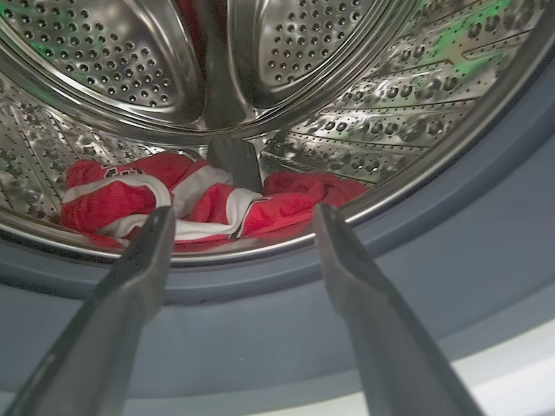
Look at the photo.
Along the camera's viewing axis, point x=124, y=220 is 24.1 cm out.
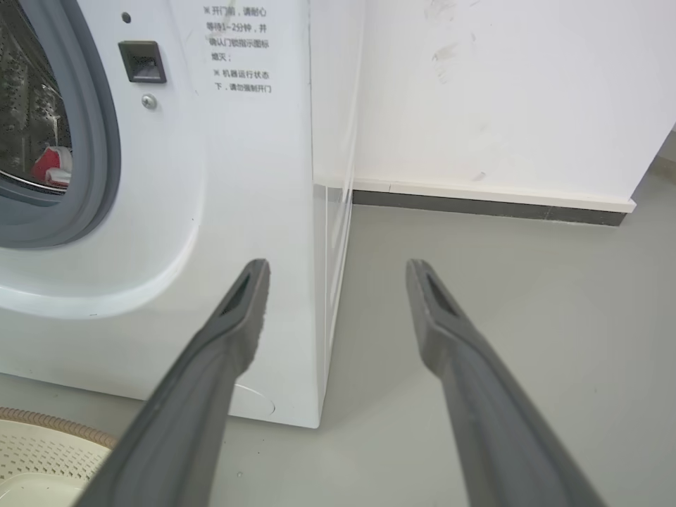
Along the camera's viewing axis, the washing machine at x=222, y=210 is 23.5 cm out.
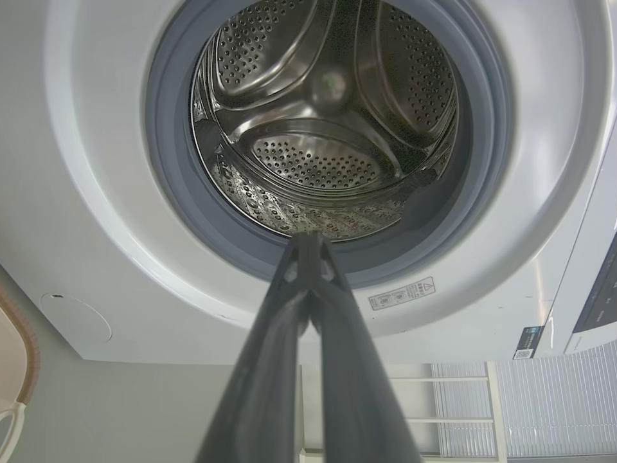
Along the camera's viewing axis, the basket at x=27, y=359 is 35.3 cm out.
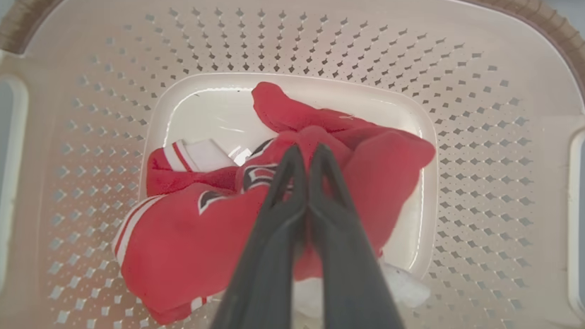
Along the camera's viewing axis, point x=369, y=90 is 31.0 cm out.
